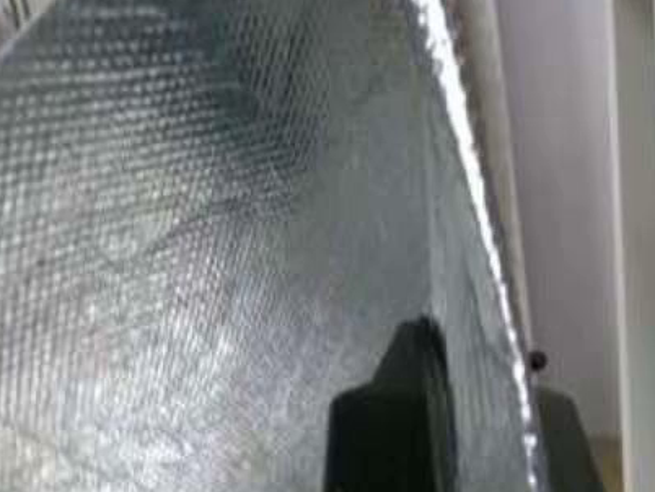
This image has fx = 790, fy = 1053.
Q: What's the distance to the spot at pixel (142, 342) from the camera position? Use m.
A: Maybe 0.179 m.
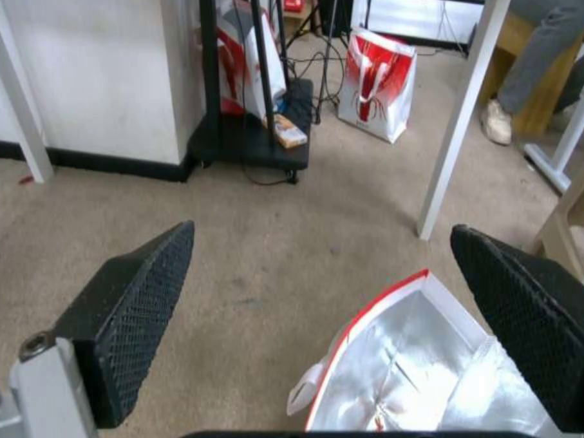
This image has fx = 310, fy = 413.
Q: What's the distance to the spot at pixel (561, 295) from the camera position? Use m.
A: Maybe 0.077 m.
